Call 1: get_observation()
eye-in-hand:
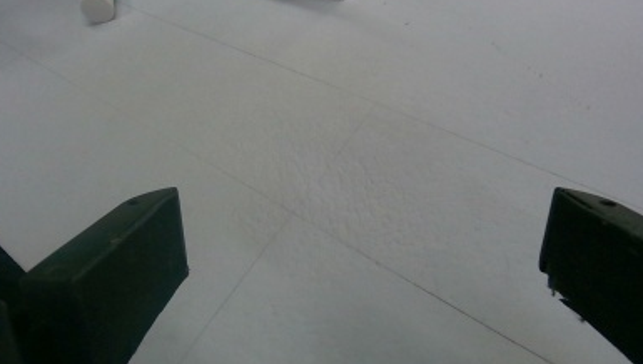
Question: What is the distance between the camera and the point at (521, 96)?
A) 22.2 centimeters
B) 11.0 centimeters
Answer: A) 22.2 centimeters

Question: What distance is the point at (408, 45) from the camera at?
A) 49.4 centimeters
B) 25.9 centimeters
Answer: B) 25.9 centimeters

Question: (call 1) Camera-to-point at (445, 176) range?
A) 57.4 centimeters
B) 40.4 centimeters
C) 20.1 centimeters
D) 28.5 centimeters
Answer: C) 20.1 centimeters

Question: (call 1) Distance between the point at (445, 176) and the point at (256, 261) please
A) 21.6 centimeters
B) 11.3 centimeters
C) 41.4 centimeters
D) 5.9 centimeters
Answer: B) 11.3 centimeters

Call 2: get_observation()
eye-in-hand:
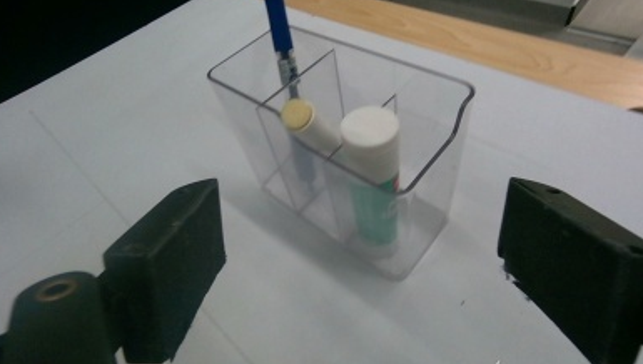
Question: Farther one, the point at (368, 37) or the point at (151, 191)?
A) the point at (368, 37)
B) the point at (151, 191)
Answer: A) the point at (368, 37)

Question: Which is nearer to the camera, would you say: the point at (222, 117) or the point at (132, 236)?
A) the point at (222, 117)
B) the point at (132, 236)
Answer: B) the point at (132, 236)

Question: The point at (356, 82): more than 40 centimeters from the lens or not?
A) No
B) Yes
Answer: A) No

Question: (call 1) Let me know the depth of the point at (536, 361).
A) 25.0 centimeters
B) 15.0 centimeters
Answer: B) 15.0 centimeters

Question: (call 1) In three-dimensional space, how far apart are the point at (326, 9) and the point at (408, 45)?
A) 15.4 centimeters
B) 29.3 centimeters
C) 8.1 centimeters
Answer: C) 8.1 centimeters

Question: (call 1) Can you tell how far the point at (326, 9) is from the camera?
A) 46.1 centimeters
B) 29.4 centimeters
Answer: B) 29.4 centimeters

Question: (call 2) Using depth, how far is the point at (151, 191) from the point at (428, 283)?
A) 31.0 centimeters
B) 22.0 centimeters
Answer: B) 22.0 centimeters

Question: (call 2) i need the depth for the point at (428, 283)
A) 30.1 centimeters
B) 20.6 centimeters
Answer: B) 20.6 centimeters

